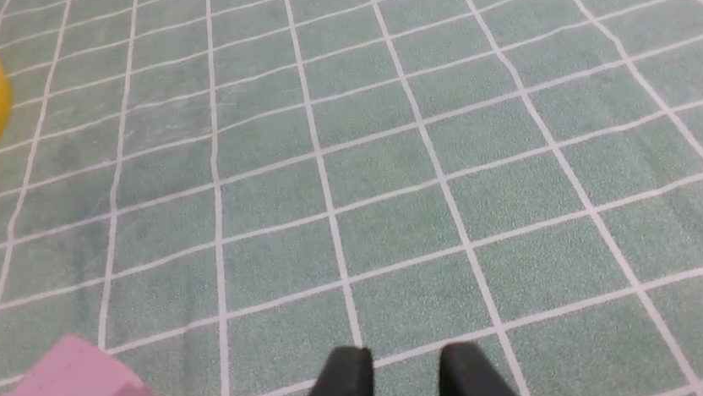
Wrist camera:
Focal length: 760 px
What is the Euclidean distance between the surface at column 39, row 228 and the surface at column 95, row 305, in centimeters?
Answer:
~6.9 cm.
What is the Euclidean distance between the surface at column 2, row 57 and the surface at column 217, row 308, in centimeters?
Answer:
~30.0 cm.
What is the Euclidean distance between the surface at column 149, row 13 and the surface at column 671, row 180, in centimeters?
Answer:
~34.9 cm.
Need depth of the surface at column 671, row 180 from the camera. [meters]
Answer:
~0.298 m.
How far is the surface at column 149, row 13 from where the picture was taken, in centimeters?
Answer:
~50.6 cm.
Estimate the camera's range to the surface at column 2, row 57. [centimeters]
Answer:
~50.8 cm.
